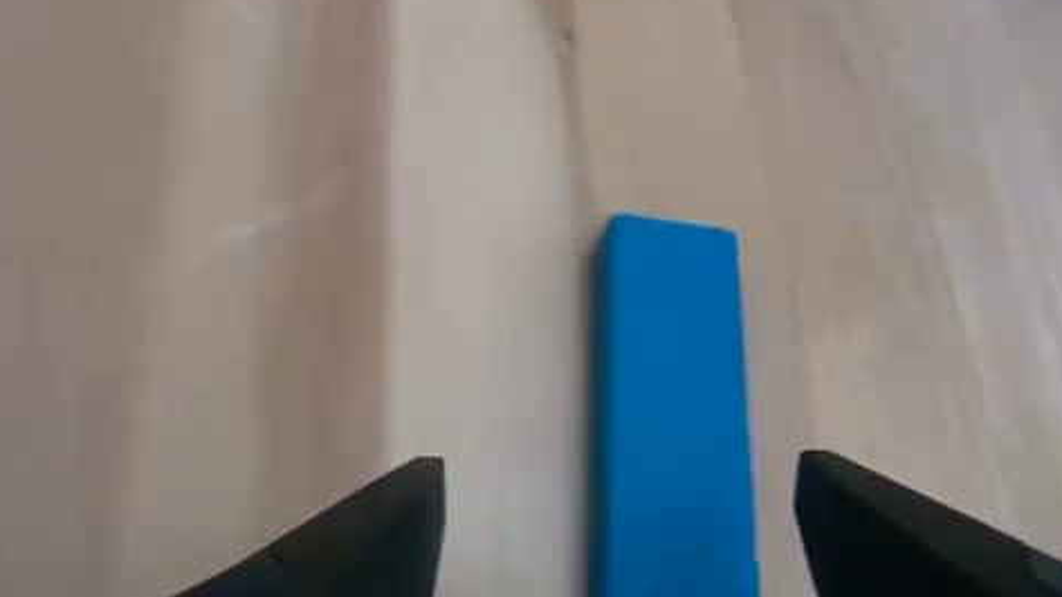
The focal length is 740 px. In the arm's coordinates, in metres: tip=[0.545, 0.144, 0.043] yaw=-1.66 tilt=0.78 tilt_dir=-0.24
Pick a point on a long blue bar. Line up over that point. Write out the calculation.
Long blue bar: at (676, 445)
Spot straight below the gripper: (590, 525)
Gap right in the picture: about 0.017 m
Gap up in the picture: about 0.017 m
Picture right, in the arm's axes = (cos(yaw), sin(yaw)) = (cos(-1.66), sin(-1.66)) = (-0.089, -0.996)
Picture up, in the arm's axes = (-sin(yaw), cos(yaw)) = (0.996, -0.089)
Move = gap right * picture right + gap up * picture up = 0.017 * (-0.089, -0.996) + 0.017 * (0.996, -0.089) = (0.015, -0.018) m
Goal = tip + move = (0.545, 0.144) + (0.015, -0.018) = (0.560, 0.126) m
Length of the move = sqrt(0.015^2 + (-0.018)^2) = 0.023 m
Lined up to begin with (within 0.02 m)? 0.023 >= 0.02, so no
